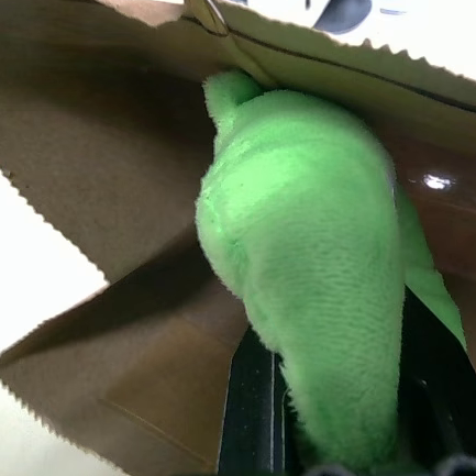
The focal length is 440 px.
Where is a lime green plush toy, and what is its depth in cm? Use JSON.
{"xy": [310, 297], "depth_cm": 5.5}
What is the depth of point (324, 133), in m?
0.063
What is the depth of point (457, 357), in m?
0.064
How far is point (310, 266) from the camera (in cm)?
5.5
